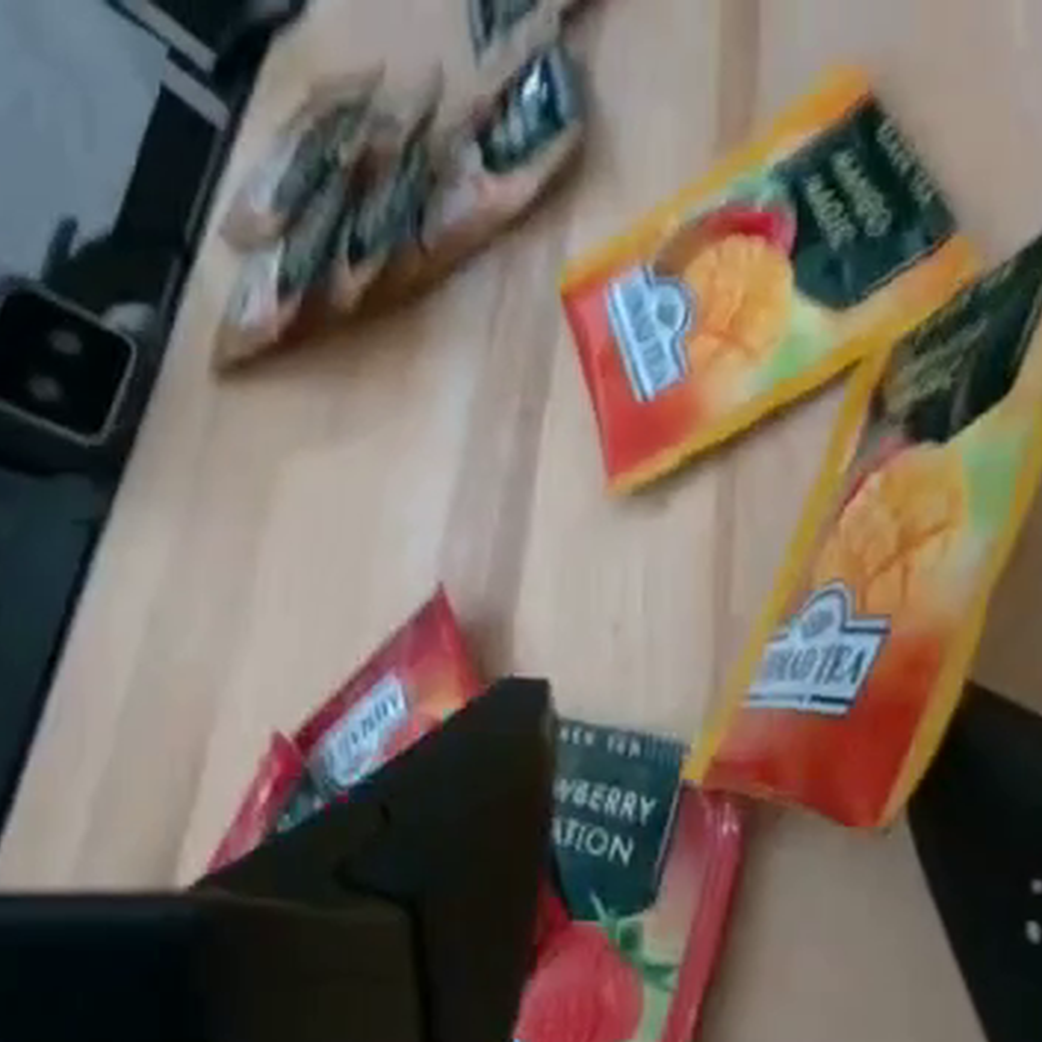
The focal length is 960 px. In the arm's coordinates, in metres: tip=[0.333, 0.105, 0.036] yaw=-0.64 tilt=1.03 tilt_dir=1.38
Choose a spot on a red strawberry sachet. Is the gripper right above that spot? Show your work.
Red strawberry sachet: at (411, 683)
Spot straight below the gripper: (859, 773)
Gap right in the image ≈ -0.082 m
Gap up in the image ≈ 0.028 m
Image right, in the arm's axes = (cos(yaw), sin(yaw)) = (cos(-0.64), sin(-0.64)) = (0.802, -0.597)
Image up, in the arm's axes = (-sin(yaw), cos(yaw)) = (0.597, 0.802)
Move = gap right × image right + gap up × image up = -0.082 × (0.802, -0.597) + 0.028 × (0.597, 0.802) = (-0.049, 0.071) m
New position = tip + move = (0.333, 0.105) + (-0.049, 0.071) = (0.284, 0.176) m
Distance to move = √((-0.049)² + 0.071²) = 0.086 m
Lined up (within 0.02 m)? 0.086 ≥ 0.02, so no
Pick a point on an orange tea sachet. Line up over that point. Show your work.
Orange tea sachet: at (804, 249)
Spot straight below the gripper: (859, 773)
Gap right in the image ≈ 0.004 m
Gap up in the image ≈ 0.095 m
Image right, in the arm's axes = (cos(yaw), sin(yaw)) = (cos(-0.64), sin(-0.64)) = (0.802, -0.597)
Image up, in the arm's axes = (-sin(yaw), cos(yaw)) = (0.597, 0.802)
Move = gap right × image right + gap up × image up = 0.004 × (0.802, -0.597) + 0.095 × (0.597, 0.802) = (0.060, 0.074) m
New position = tip + move = (0.333, 0.105) + (0.060, 0.074) = (0.393, 0.179) m
Distance to move = √(0.060² + 0.074²) = 0.095 m
Lined up before the move (within 0.02 m)? 0.095 ≥ 0.02, so no
